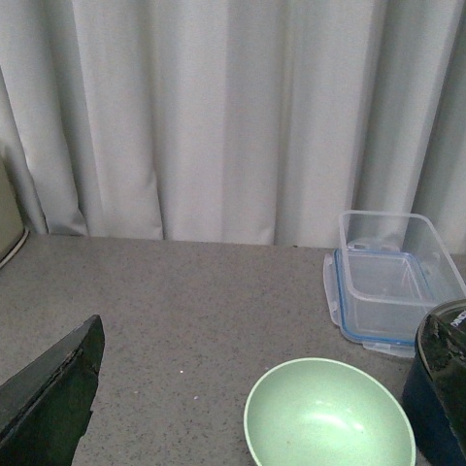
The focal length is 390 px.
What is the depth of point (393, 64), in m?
0.510
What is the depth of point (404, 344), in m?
0.439
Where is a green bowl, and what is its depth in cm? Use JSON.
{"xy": [330, 419], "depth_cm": 35.9}
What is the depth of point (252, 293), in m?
0.533
